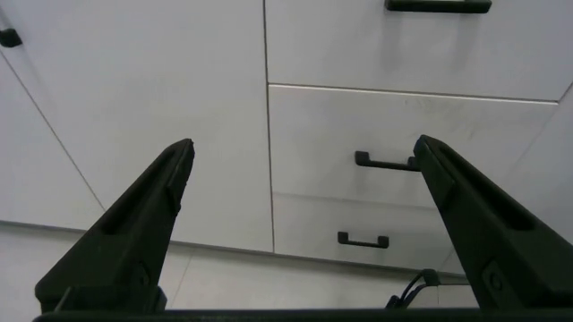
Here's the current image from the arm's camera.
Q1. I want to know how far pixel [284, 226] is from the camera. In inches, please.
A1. 23.4 inches from the camera.

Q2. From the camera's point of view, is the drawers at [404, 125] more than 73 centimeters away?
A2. Nope

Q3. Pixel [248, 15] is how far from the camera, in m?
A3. Around 0.341 meters.

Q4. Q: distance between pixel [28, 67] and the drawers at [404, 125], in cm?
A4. Just about 55.3 centimeters.

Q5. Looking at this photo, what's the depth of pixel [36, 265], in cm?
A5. Close to 74.9 centimeters.

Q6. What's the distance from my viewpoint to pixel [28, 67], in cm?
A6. 43.0 centimeters from the camera.

